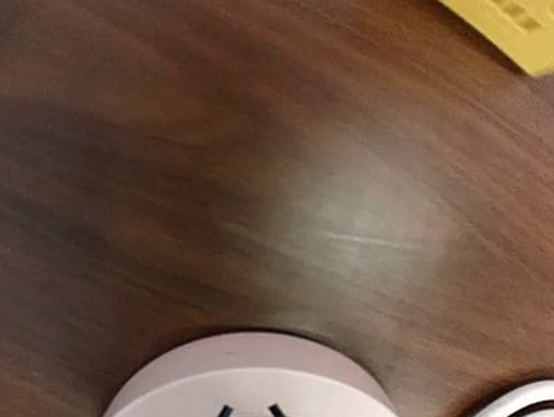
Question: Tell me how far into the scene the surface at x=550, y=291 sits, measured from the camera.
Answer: 14.5 centimeters

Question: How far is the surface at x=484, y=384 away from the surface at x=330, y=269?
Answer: 7.2 centimeters

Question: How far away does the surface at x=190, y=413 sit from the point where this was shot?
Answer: 9.9 centimeters

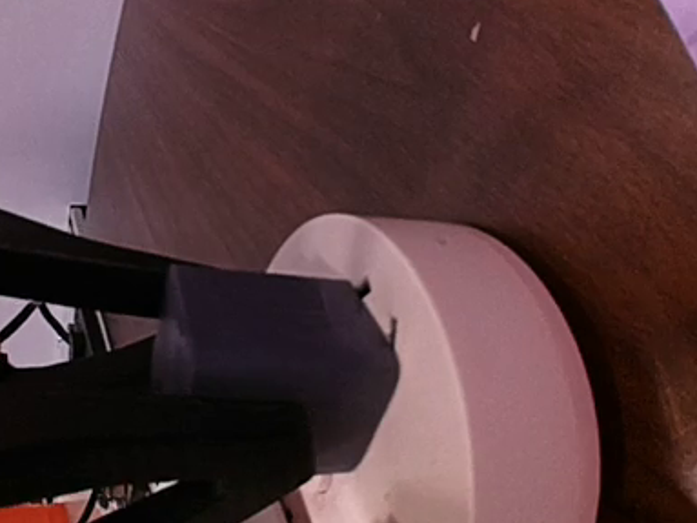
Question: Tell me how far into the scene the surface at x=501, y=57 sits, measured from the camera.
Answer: 12.4 centimeters

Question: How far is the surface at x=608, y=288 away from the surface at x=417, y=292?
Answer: 3.7 centimeters

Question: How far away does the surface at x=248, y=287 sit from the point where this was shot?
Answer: 10.2 centimeters

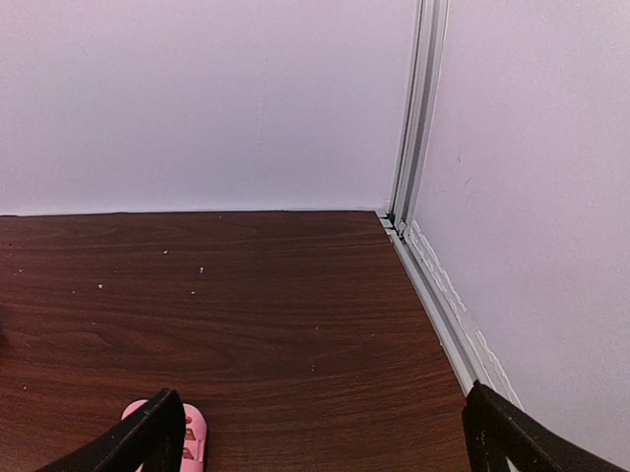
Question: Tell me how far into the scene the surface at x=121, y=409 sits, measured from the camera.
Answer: 18.7 centimeters

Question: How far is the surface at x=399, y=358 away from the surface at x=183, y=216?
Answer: 32.4 centimeters

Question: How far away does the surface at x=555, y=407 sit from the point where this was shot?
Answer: 18.1 centimeters

